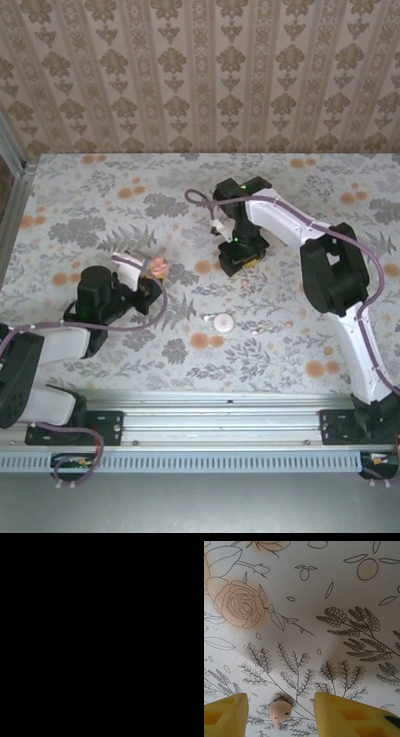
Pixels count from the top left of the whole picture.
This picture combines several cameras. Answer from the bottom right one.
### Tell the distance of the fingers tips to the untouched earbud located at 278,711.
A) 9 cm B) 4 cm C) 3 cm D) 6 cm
C)

